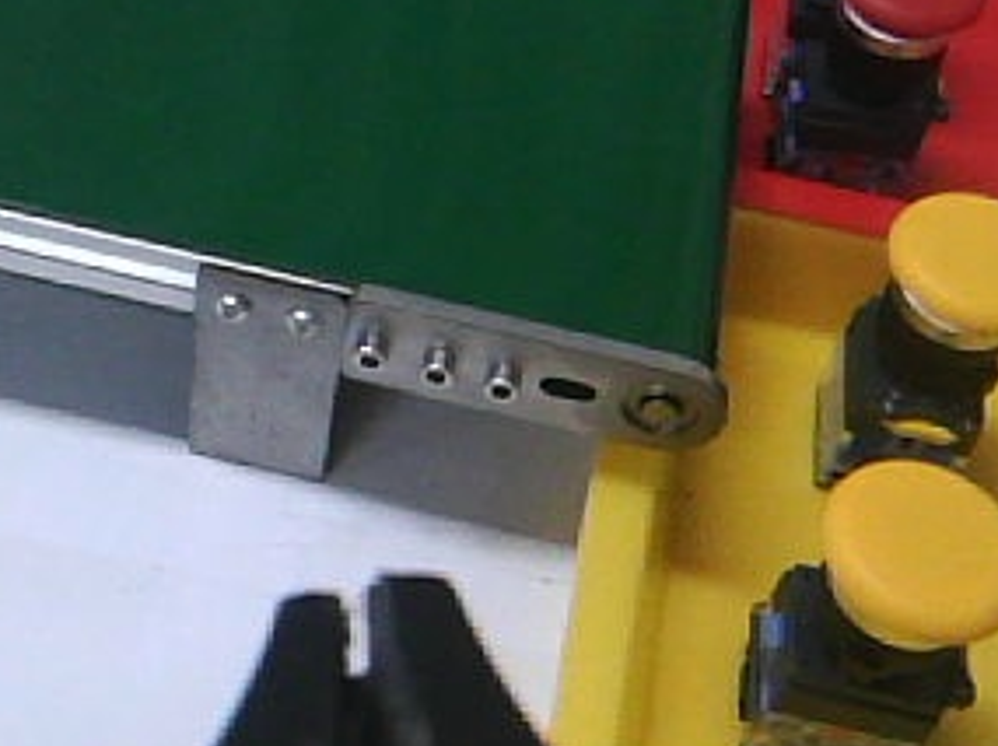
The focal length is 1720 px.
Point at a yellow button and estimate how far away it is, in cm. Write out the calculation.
Pixel: (926, 555)
Edges: (907, 460), (938, 647)
Apparent size = √((938 - 907)² + (647 - 460)²) = 190 px
Actual size ≈ 3.6 cm
Distance from the camera = focal length × actual size / apparent size = 1720 × 3.6 / 190 = 32.6 cm
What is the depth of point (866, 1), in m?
0.427
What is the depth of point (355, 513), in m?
0.405
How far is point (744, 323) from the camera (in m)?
0.452
